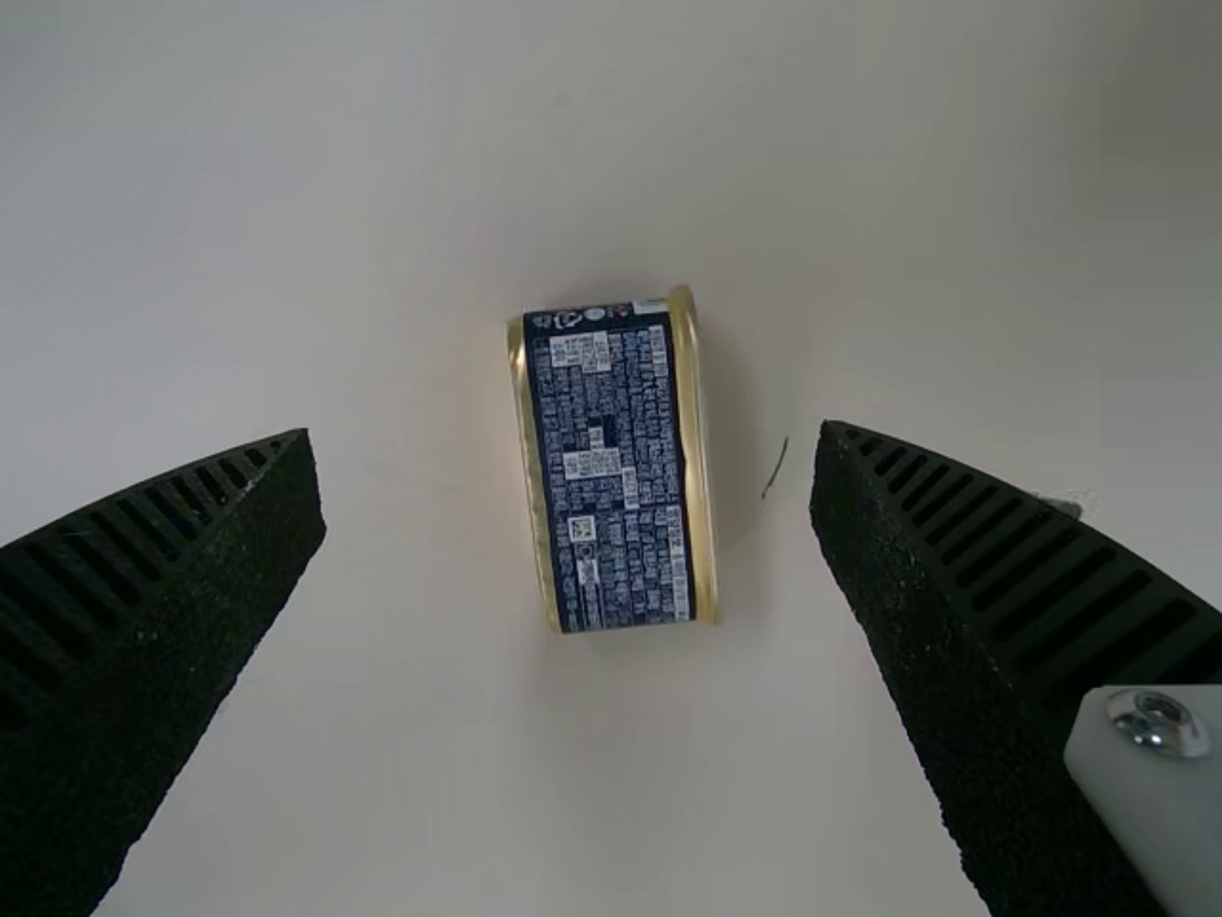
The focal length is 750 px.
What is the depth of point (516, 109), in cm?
23.6
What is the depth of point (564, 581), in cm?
20.9
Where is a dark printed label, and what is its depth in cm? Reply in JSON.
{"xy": [600, 363], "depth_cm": 19.8}
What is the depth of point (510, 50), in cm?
23.3
